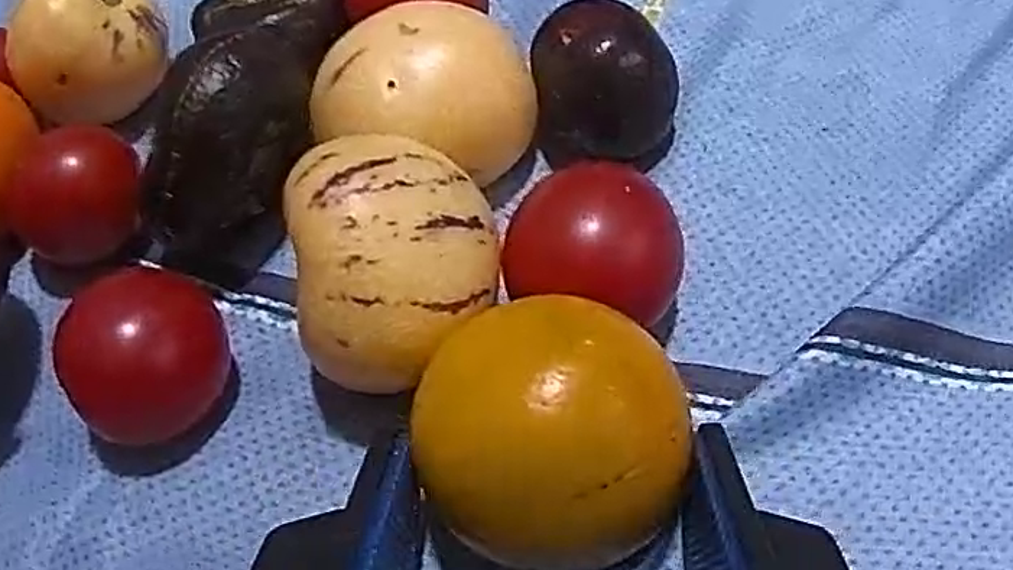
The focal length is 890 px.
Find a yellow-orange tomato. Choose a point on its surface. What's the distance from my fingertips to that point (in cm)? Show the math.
Where the fingertips would meet: at (560, 471), depth ≈ 12.9 cm
Yellow-orange tomato: at (554, 428), depth ≈ 10.4 cm
Ahead = object depth − fingertip depth = 10.4 − 12.9 = -2.5 cm
Right of the fingertips ≈ -0.1 cm
Down from the fingertips ≈ -1.2 cm
Total distance = √(ahead² + right² + down²) = √((-2.5)² + (-0.1)² + (-1.2)²) = 2.8 cm
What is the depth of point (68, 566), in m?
0.129
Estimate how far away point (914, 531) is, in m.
0.119
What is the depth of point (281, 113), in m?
0.155
